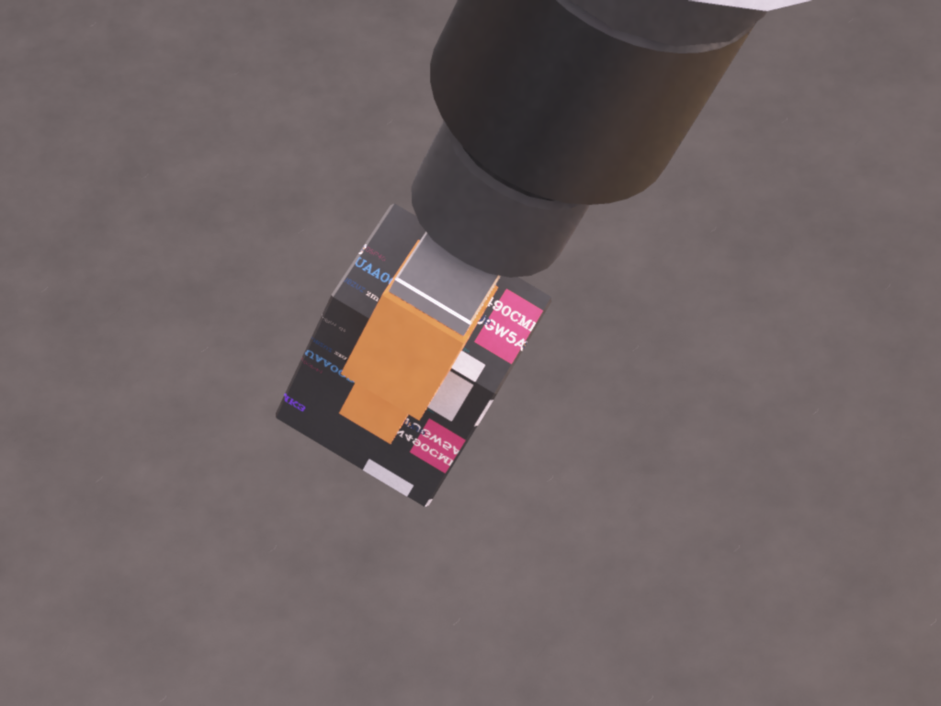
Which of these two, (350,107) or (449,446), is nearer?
(449,446)

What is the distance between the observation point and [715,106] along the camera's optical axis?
2.343 m

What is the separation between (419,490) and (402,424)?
0.170 feet

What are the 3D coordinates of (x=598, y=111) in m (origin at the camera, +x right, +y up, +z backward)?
(0.030, 0.057, -0.609)

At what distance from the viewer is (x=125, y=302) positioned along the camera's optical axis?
7.157ft

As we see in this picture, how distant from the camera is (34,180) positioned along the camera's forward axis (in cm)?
229.0

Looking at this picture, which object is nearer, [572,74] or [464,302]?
[572,74]

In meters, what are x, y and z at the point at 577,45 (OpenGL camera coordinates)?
(0.025, 0.071, -0.596)

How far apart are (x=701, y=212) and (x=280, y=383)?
0.406 metres

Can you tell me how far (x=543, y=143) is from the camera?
620 millimetres

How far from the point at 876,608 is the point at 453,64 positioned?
1.372 metres

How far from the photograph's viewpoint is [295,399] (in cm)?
74.6

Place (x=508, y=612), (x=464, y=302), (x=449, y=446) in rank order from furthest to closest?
1. (x=508, y=612)
2. (x=449, y=446)
3. (x=464, y=302)

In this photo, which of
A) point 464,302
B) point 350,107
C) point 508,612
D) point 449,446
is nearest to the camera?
point 464,302

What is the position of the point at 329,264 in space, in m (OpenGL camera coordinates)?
(-0.120, 0.076, -2.209)

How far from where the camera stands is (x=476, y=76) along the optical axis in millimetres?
621

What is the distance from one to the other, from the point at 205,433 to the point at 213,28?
0.514 m

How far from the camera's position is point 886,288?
217.7 cm

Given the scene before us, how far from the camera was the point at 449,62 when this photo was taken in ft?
2.072

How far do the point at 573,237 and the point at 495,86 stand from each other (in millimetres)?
1612

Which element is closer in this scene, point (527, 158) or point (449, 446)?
point (527, 158)

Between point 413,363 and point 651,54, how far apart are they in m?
0.115

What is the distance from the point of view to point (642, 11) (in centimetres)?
58.3
